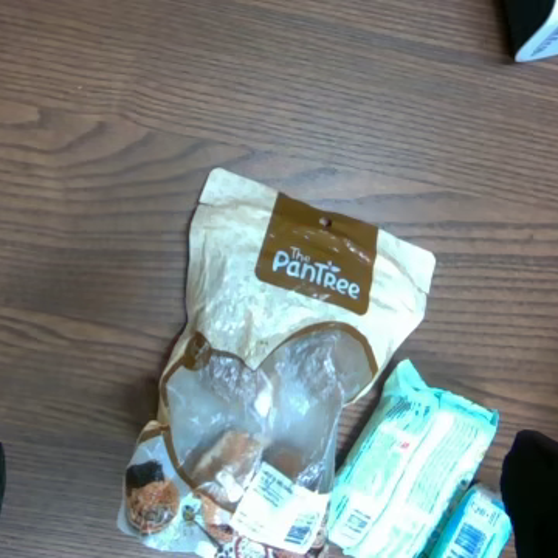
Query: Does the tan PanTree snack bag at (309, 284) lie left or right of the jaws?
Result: Right
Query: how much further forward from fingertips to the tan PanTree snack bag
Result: ~185 mm
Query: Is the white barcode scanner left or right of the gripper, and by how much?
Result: Right by 183 mm
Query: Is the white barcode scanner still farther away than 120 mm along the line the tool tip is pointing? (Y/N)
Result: Y
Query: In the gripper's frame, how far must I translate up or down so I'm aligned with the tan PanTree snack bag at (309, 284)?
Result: Down by 56 mm
